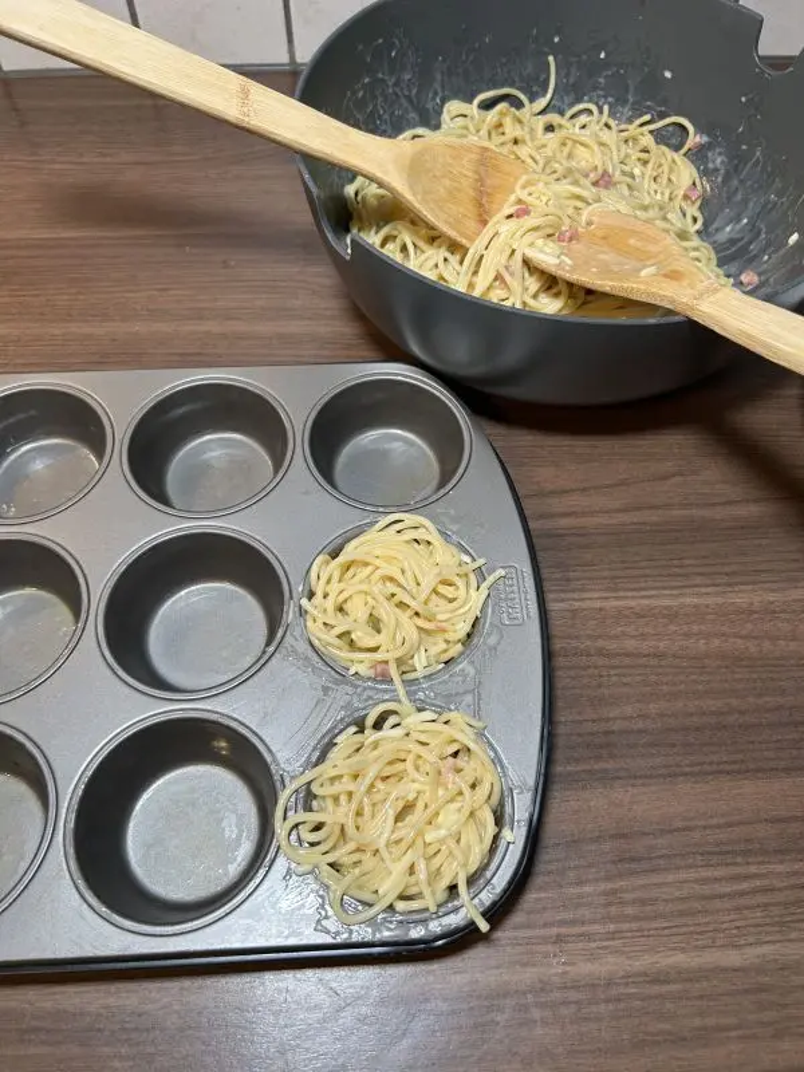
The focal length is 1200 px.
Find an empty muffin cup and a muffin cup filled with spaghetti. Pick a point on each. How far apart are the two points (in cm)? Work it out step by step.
Empty muffin cup: at (172, 823), depth ≈ 39.4 cm
Muffin cup filled with spaghetti: at (398, 815), depth ≈ 37.3 cm
Gap across the image ≈ 7.5 cm
Depth gap = 39.4 - 37.3 = 2.1 cm
Total distance = √(gap across the image² + depth gap²) = √(7.5² + 2.1²) = 7.8 cm
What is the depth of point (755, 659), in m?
0.407
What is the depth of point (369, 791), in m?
0.373
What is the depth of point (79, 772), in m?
0.371
